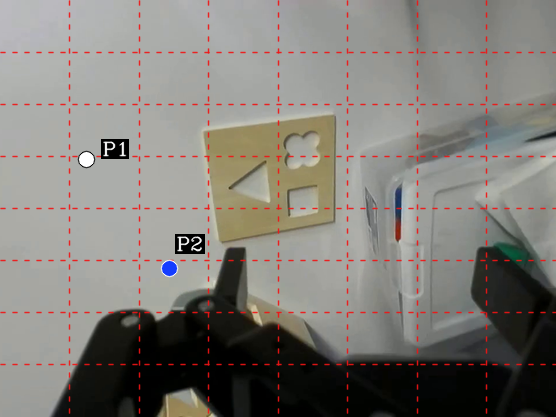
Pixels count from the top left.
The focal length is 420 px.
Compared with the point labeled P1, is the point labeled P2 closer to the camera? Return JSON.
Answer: {"result": false}
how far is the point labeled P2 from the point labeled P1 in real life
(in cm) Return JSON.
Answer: {"result_cm": 14.2}
